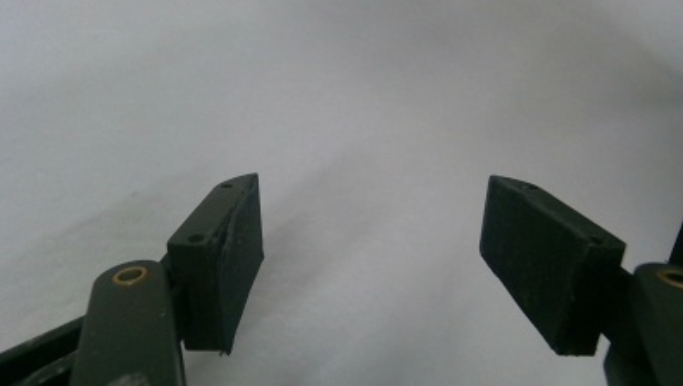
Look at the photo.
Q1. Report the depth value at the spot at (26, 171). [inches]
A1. I'd estimate 5 inches.

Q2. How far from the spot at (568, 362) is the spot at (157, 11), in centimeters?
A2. 22 centimeters

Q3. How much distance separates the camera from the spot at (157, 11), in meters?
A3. 0.15 meters from the camera.

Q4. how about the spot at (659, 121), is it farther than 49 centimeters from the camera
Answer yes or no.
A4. No.

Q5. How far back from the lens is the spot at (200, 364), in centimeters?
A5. Maybe 11 centimeters.

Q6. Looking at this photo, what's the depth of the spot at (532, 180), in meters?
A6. 0.19 meters or so.

